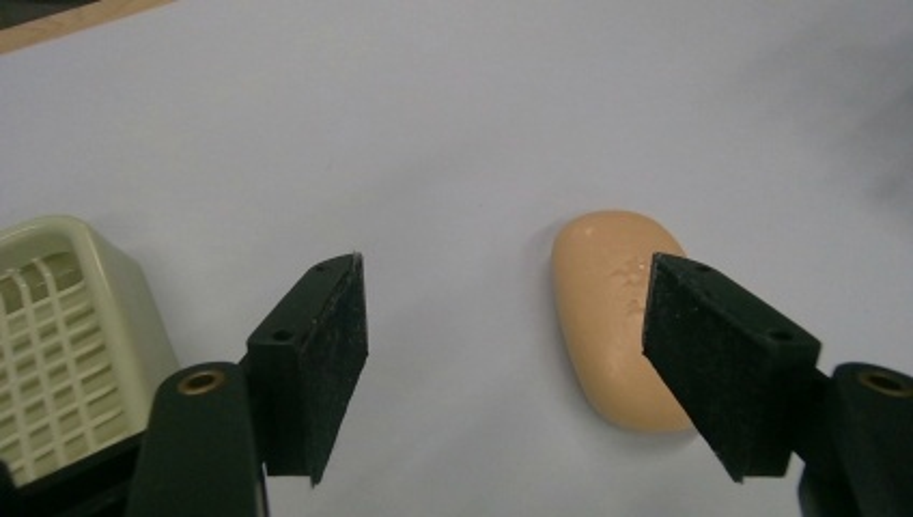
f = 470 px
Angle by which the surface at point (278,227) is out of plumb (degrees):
90°
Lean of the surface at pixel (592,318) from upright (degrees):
69°
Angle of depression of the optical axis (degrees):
58°
